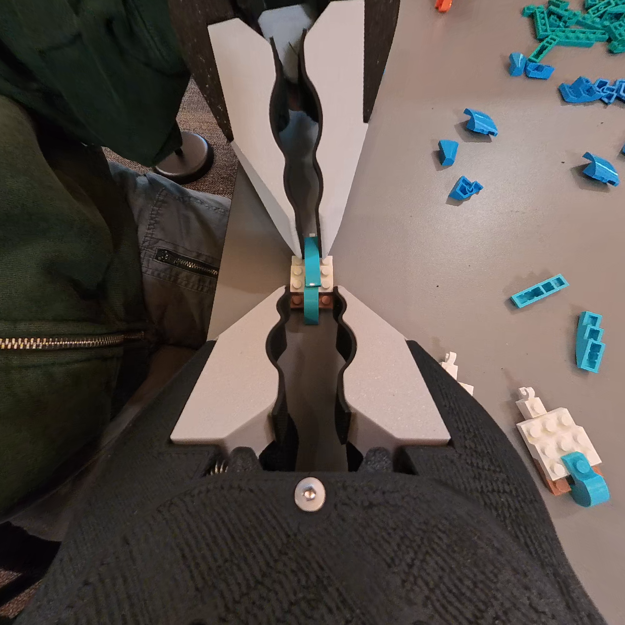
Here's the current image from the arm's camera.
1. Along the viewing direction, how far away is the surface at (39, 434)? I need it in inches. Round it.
6 in
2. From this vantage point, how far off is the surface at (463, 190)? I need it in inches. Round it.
7 in
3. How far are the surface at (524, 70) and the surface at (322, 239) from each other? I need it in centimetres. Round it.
23 cm
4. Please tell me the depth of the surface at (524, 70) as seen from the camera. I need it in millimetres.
206 mm
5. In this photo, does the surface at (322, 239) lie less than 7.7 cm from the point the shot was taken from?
no
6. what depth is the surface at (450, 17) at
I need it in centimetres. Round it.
23 cm
